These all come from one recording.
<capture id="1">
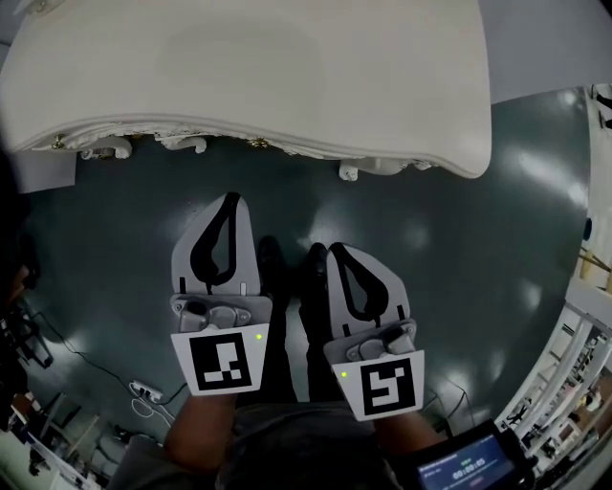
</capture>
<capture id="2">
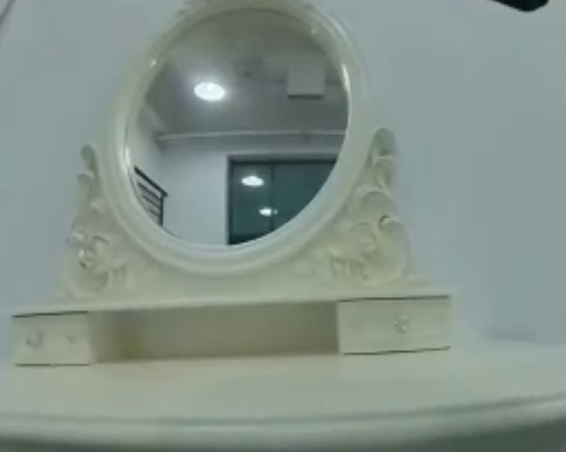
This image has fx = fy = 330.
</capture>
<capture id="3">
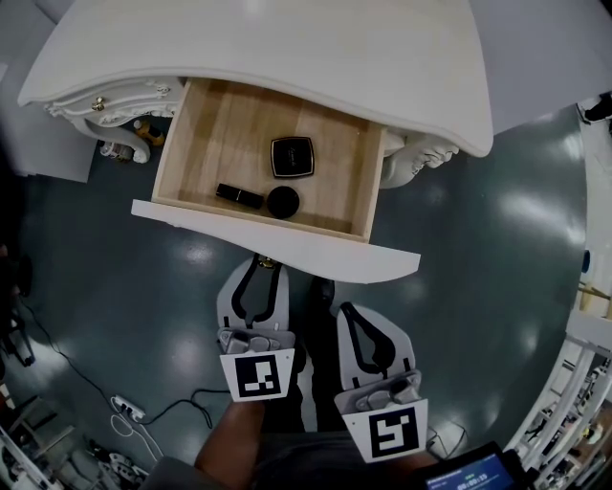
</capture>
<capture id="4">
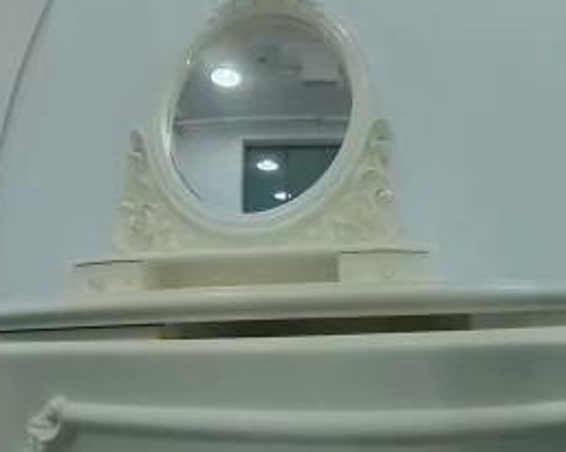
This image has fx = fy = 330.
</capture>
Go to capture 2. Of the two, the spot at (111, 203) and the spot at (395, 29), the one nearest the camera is the spot at (111, 203).
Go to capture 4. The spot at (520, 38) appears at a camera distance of 87.6 centimetres.
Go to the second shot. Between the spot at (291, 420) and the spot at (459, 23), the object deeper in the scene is the spot at (459, 23).
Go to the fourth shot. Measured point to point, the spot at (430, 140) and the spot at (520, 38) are 54.0 centimetres apart.
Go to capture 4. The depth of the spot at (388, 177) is 77.4 centimetres.
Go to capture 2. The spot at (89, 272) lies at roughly 63.6 centimetres from the camera.
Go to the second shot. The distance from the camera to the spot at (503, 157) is 65.6 centimetres.
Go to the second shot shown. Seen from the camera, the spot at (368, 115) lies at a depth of 67.1 centimetres.
